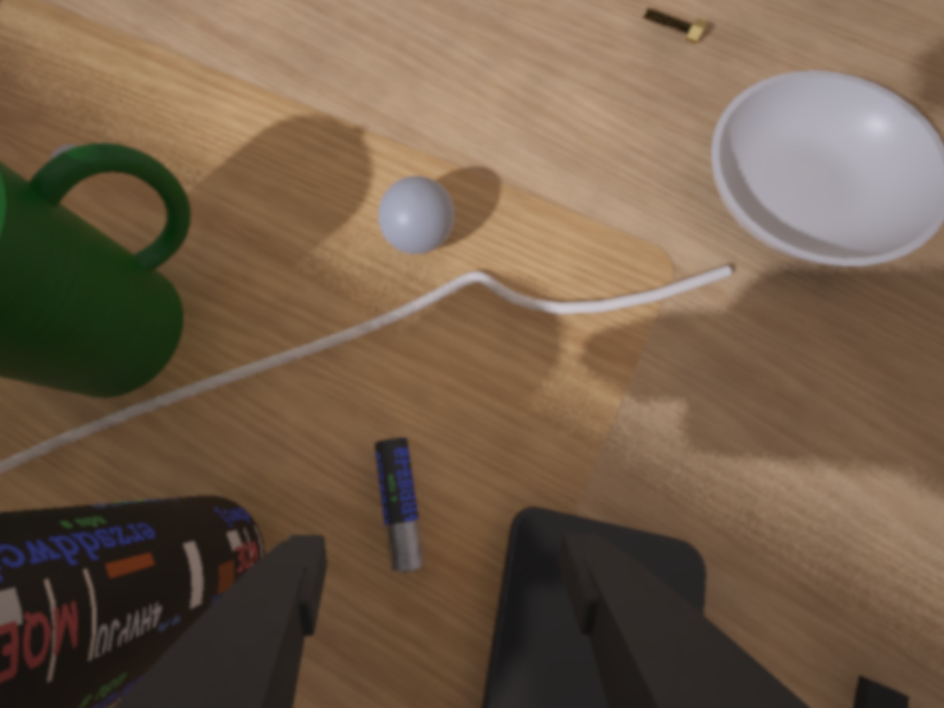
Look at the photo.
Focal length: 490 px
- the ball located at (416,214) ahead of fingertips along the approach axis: 5.0 inches
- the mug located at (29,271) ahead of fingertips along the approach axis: 2.5 inches
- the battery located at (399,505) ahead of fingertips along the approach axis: 2.6 inches
